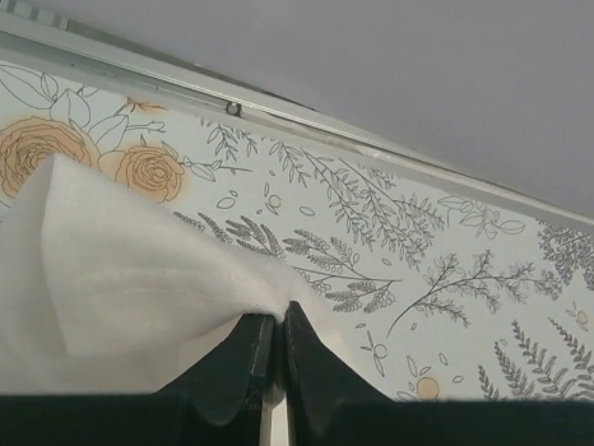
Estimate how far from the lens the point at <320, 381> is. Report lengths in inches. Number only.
3.3

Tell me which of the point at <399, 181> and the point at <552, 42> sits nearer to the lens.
point at <552, 42>

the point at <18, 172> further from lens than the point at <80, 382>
Yes

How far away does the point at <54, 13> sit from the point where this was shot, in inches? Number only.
8.5

